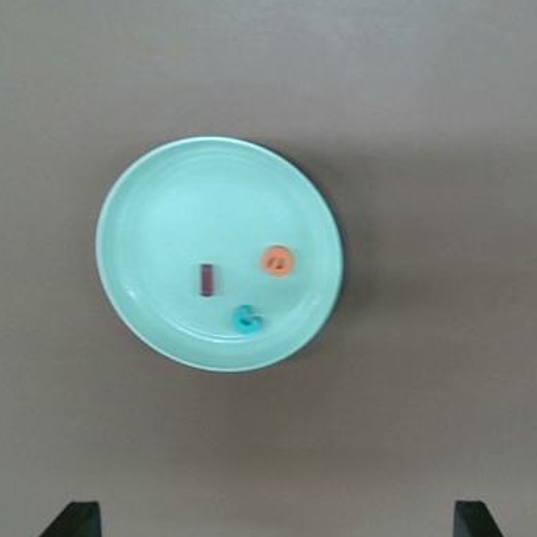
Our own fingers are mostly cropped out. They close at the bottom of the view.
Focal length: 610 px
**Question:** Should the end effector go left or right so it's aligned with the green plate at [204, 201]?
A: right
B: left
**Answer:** B

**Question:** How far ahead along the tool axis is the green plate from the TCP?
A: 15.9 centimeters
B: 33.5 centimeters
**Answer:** B

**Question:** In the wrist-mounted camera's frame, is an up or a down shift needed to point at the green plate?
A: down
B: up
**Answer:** B

